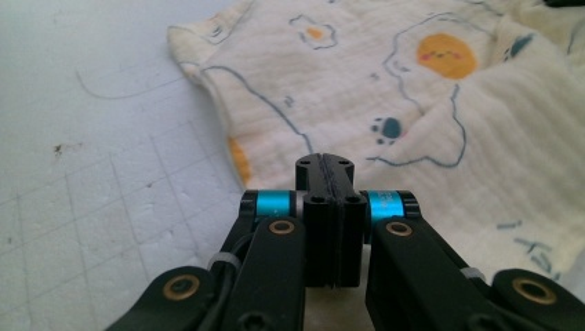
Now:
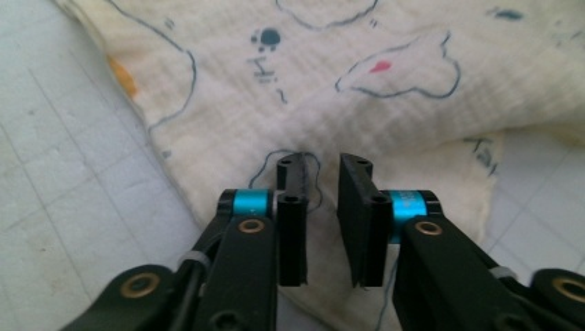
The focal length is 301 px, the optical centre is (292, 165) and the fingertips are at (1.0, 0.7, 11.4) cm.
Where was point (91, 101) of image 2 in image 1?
[206, 180]
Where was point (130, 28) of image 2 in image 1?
[255, 107]
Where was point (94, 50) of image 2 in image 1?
[216, 124]
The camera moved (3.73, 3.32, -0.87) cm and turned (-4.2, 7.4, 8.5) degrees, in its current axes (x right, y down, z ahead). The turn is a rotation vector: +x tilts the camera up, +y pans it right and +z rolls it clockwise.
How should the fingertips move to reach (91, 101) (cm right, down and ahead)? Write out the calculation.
In image 1: (206, 180)
Lens distortion: small
Without the rotation = (206, 180) rotated by (4.2, -7.4, -8.5) degrees = (164, 174)
Shift in x = 164 - 91 = 73 px
Pixels from centre = 164 - 292 = -128 px
Depth = (focal length × move right - pixels from centre × move ahead) / shift = (301 × 3.73 - (-128) × (-0.87)) / 73 = (1122.73 - 111.36) / 73 = 1011.37 / 73 = 13.9 cm
Right of the camera = (x - centre x) × depth / focal length = (91 - 292) × 13.9 / 301 = -9.3 cm
Down from the camera = (y - centre y) × depth / focal length = (101 - 165) × 13.9 / 301 = -3.0 cm
From the fingertips = (right, down, depth) - fingertips = (-9.3, -3.0, 13.9) - (1.0, 0.7, 11.4) = (-10.3, -3.7, 2.5) cm
Between the fingers? no
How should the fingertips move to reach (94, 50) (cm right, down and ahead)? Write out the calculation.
In image 1: (216, 124)
Lens distortion: small
Without the rotation = (216, 124) rotated by (4.2, -7.4, -8.5) degrees = (165, 114)
Shift in x = 165 - 94 = 71 px
Pixels from centre = 165 - 292 = -127 px
Depth = (focal length × move right - pixels from centre × move ahead) / shift = (301 × 3.73 - (-127) × (-0.87)) / 71 = (1122.73 - 110.49) / 71 = 1012.24 / 71 = 14.3 cm
Right of the camera ≈ -9.6 cm
Down from the camera ≈ -5.5 cm
From the fingertips = (right, down, depth) - fingertips = (-9.6, -5.5, 14.3) - (1.0, 0.7, 11.4) = (-10.6, -6.2, 2.9) cm
Between the fingers? no
